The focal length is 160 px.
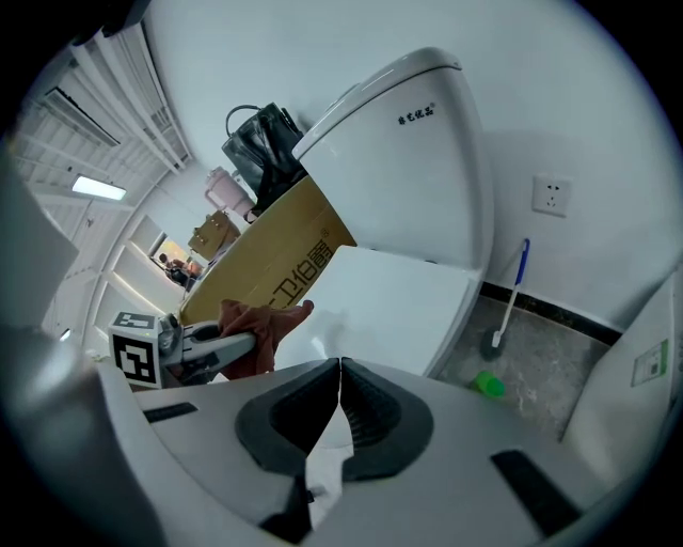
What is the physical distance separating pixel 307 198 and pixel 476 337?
75.1 cm

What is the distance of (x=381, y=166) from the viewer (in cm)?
21.4

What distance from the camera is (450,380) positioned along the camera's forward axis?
439mm

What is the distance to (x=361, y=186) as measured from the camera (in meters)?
0.28

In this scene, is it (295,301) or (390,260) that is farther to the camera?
(295,301)

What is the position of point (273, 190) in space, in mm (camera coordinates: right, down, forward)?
(-209, -265, 432)

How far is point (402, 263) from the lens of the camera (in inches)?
11.89

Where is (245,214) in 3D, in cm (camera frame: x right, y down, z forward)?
(-28.8, -19.0, 41.9)

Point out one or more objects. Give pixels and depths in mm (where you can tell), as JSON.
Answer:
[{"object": "lid", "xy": [406, 295], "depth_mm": 265}, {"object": "tank", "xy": [417, 160], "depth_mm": 171}, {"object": "toilet brush", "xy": [508, 303]}, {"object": "cloth", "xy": [256, 319], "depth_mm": 205}]

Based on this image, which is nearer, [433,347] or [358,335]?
[433,347]

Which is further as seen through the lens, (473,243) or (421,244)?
(421,244)

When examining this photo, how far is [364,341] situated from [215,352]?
0.739ft

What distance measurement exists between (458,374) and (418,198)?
577 mm

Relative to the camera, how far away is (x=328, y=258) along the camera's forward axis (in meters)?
0.58

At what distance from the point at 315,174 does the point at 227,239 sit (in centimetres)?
45.8

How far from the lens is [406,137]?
0.504 feet

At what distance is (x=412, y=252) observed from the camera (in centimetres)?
33.3

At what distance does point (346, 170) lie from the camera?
0.875ft
